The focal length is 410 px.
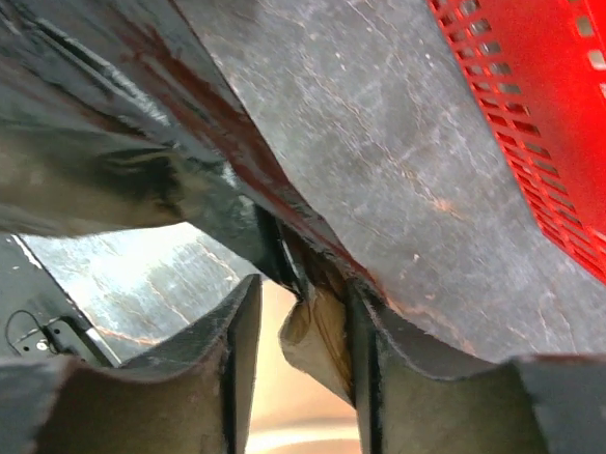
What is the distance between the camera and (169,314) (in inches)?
16.40

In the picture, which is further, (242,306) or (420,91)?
(420,91)

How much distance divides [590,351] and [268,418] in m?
0.424

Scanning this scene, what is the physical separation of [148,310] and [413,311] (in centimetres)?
27.4

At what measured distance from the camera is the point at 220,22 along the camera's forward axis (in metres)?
0.341

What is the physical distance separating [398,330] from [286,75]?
30.6 centimetres

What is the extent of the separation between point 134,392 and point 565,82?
0.234 meters

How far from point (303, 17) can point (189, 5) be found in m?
0.094

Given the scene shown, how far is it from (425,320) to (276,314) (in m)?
0.195

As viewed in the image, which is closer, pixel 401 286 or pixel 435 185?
pixel 435 185

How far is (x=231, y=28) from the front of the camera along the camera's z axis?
13.49 inches

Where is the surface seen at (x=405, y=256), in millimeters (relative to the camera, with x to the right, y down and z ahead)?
(102, 30, 404)

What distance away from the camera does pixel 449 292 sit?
16.38 inches

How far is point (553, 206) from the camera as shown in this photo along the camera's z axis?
12.52 inches

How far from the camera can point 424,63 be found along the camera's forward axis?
13.91 inches

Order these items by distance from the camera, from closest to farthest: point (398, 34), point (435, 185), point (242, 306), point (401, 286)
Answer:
point (242, 306)
point (398, 34)
point (435, 185)
point (401, 286)

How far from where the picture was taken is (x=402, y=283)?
1.351ft

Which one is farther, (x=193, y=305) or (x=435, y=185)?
(x=193, y=305)

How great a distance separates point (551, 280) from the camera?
0.415 metres

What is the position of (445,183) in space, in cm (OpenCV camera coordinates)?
(13.5, -4.1, 38.4)

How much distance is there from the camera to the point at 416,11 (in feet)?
1.121

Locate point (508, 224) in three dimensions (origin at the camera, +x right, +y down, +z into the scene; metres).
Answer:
(0.203, -0.003, 0.396)

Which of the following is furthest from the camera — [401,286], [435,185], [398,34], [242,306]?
[401,286]
